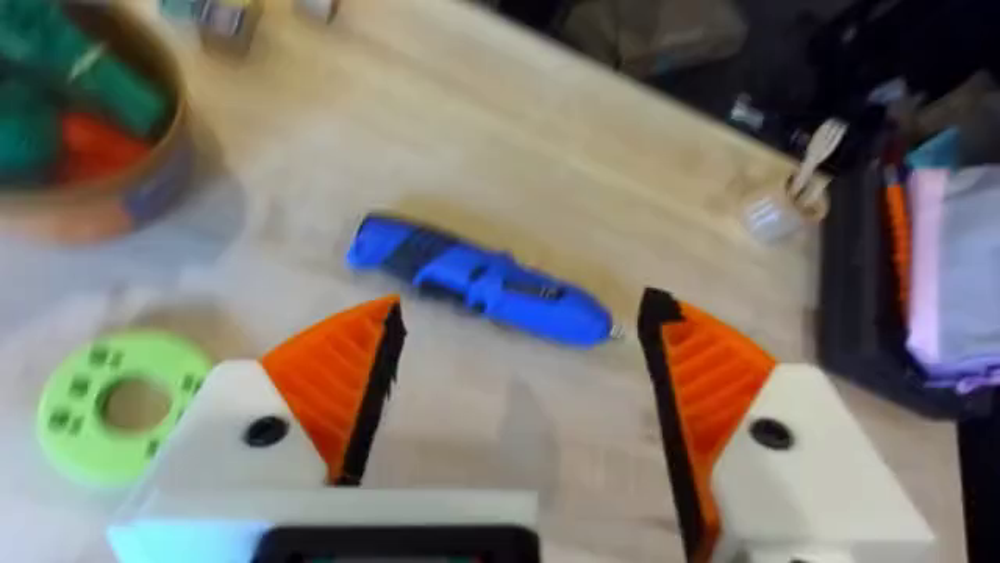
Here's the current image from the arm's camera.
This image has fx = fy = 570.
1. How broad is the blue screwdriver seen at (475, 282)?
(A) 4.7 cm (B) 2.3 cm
(A)
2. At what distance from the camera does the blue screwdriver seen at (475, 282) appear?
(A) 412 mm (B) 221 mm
(A)
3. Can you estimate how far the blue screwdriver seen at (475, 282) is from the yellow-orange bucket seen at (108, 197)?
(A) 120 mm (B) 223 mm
(B)
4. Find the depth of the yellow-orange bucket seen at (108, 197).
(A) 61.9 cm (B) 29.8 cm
(B)
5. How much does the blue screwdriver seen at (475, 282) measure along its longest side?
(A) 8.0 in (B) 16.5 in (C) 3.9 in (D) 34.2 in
(A)
